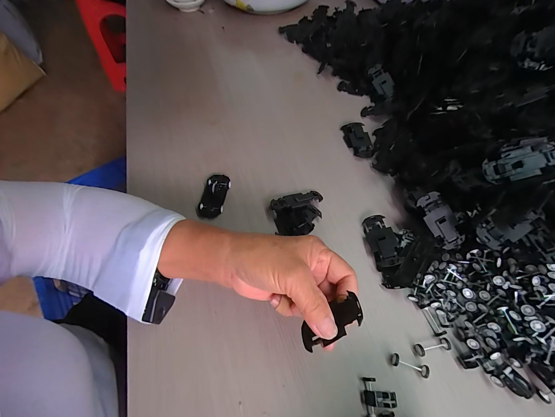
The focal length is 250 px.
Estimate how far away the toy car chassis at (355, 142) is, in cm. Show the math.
Edges: (350, 122), (364, 158)
True size ≈ 5.7 cm
Size in pixels = √((364 − 350)² + (158 − 122)²) = 39 px
Distance = focal length × true size ÷ size in pixels = 250 × 5.7 ÷ 39 = 36.5 cm
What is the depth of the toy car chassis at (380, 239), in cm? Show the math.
Edges: (372, 215), (393, 266)
True size ≈ 6.3 cm
Size in pixels = √((393 − 372)² + (266 − 215)²) = 55 px
Distance = focal length × true size ÷ size in pixels = 250 × 6.3 ÷ 55 = 28.6 cm
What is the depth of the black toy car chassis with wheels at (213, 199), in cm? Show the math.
Edges: (222, 174), (206, 219)
True size ≈ 6.2 cm
Size in pixels = √((222 − 206)² + (219 − 174)²) = 48 px
Distance = focal length × true size ÷ size in pixels = 250 × 6.2 ÷ 48 = 32.3 cm
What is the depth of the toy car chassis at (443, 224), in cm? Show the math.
Edges: (425, 195), (457, 248)
True size ≈ 6.7 cm
Size in pixels = √((457 − 425)² + (248 − 195)²) = 62 px
Distance = focal length × true size ÷ size in pixels = 250 × 6.7 ÷ 62 = 27.0 cm
